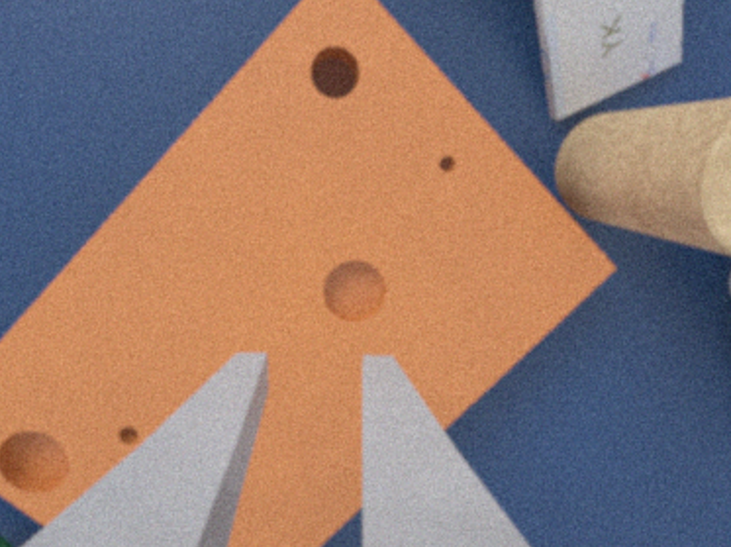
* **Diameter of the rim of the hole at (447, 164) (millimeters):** 5 millimetres
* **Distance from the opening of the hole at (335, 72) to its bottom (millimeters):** 24 millimetres
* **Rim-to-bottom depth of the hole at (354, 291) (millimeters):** 7 millimetres
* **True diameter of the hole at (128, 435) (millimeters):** 6 millimetres
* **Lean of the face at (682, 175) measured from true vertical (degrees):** 0 deg
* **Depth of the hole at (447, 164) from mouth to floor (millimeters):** 6 millimetres
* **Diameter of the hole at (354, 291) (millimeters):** 20 millimetres
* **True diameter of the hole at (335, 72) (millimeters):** 14 millimetres
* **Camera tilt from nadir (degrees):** 12 deg
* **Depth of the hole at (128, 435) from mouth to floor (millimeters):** 6 millimetres
